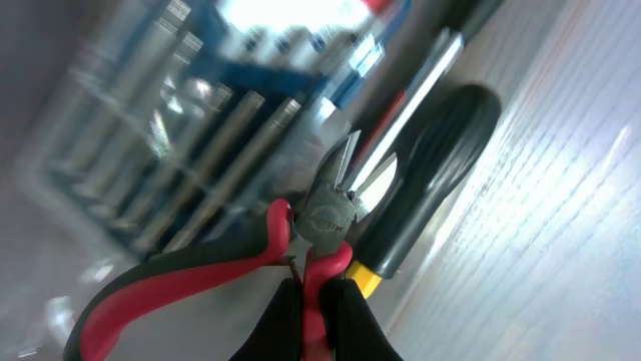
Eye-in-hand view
| depth reading for the spot at pixel (580, 80) (cm) | 12.8 |
| d(the spot at pixel (580, 80), the spot at pixel (573, 103)) (cm) | 0.9 |
| the spot at pixel (431, 183) depth value (cm) | 11.5 |
| measured distance the spot at pixel (431, 183) to the spot at pixel (137, 55) (cm) | 11.8 |
| measured depth of the spot at pixel (573, 103) (cm) | 13.0 |
| line length the spot at pixel (445, 192) to the spot at pixel (125, 241) (cm) | 13.2 |
| the spot at pixel (445, 192) depth (cm) | 11.7 |
| the spot at pixel (125, 241)/the spot at pixel (105, 28) farther from lens | spot at pixel (125, 241) |
